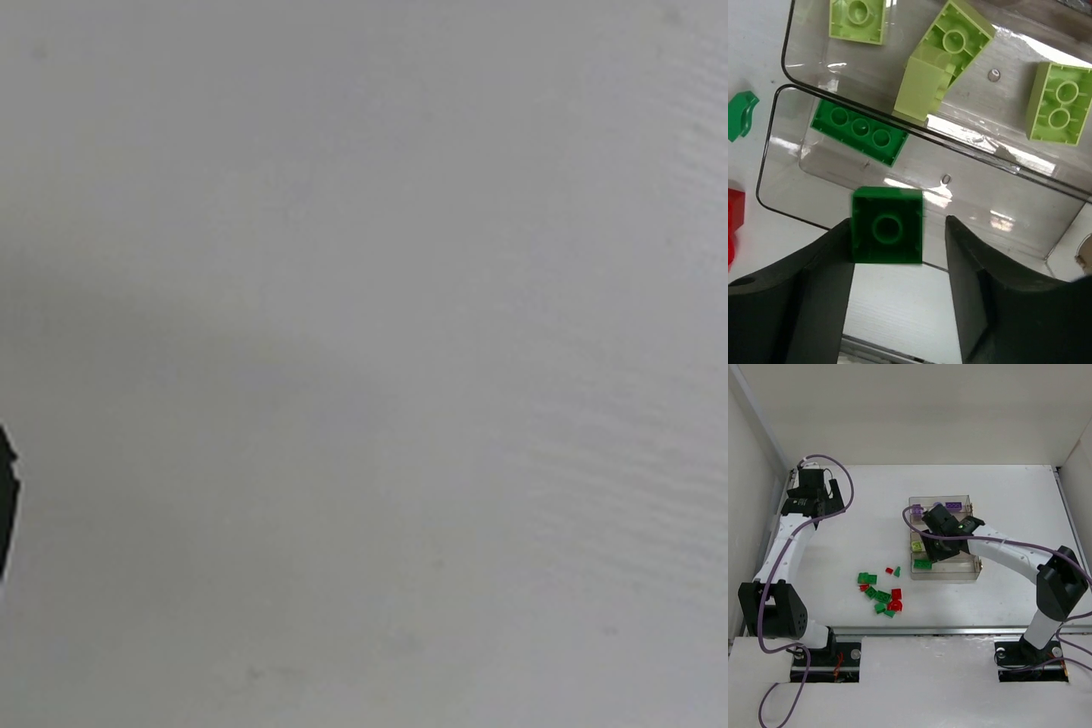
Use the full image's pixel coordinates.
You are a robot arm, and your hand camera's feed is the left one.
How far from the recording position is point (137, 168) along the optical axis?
1.095 ft

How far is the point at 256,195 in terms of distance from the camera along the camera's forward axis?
0.332 m

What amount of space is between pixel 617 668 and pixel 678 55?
15.4cm

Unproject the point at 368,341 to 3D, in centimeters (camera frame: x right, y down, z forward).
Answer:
(0.2, -0.6, 33.4)

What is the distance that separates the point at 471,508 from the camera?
33.7 cm

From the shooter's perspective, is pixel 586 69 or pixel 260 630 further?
pixel 260 630

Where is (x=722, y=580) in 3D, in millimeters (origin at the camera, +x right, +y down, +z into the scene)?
(91, 54, 334)

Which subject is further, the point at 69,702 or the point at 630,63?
the point at 69,702

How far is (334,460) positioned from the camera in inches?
13.31

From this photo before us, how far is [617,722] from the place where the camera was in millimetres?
340

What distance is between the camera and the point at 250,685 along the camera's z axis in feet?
1.135

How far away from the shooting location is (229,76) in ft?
1.081

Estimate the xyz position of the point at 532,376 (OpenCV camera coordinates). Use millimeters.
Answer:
(42, 3, 332)

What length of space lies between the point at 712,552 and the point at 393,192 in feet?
0.397

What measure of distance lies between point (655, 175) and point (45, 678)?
7.90 inches

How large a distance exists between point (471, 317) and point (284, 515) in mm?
69

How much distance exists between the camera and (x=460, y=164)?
1.075 ft

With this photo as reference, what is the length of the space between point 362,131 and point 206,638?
0.134 meters

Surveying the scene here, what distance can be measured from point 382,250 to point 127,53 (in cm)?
8.0

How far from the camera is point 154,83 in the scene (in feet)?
1.086

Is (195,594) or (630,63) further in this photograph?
(195,594)
